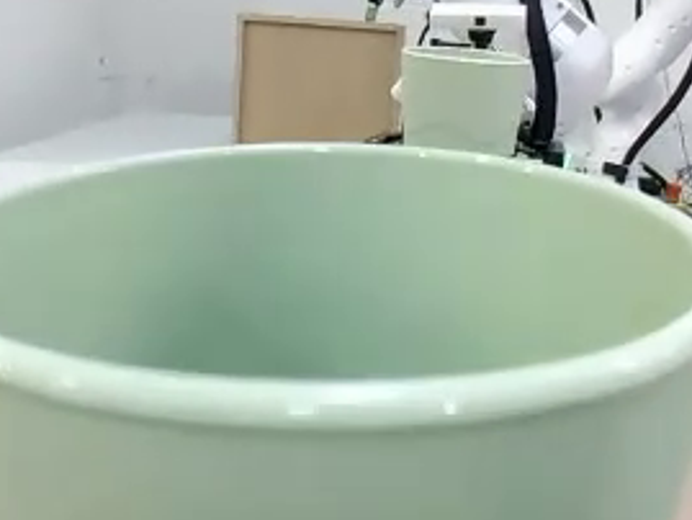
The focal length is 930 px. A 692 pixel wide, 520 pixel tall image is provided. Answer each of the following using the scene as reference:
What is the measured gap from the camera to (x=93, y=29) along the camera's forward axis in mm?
3271

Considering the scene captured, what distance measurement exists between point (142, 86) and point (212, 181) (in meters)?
3.592

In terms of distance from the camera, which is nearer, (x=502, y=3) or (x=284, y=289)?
(x=284, y=289)

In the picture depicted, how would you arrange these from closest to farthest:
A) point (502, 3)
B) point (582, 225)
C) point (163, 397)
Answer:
point (163, 397) < point (582, 225) < point (502, 3)

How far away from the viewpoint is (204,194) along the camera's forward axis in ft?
0.380

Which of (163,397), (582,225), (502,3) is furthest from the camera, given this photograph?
(502,3)

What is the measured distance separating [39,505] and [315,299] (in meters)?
0.065

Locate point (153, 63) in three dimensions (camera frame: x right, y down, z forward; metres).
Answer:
(-0.737, -0.778, 3.545)

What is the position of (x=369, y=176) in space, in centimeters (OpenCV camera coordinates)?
(0.3, -1.1, 11.9)

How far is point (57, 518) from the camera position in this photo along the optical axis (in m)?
0.060

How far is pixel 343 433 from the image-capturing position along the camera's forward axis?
5.4cm

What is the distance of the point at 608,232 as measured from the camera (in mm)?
101

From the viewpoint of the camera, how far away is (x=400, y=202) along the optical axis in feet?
0.390

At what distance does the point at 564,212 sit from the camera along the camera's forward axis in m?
0.107

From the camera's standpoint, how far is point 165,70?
3556 mm

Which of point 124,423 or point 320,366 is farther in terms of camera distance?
point 320,366

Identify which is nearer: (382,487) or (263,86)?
(382,487)

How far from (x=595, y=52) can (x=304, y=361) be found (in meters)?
0.781

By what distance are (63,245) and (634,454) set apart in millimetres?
67

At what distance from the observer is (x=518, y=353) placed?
4.45 inches

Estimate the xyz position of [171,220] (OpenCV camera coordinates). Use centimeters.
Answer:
(-2.1, -0.5, 11.4)

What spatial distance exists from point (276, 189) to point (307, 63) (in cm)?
222.6

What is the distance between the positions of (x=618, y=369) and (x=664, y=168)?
297.3cm
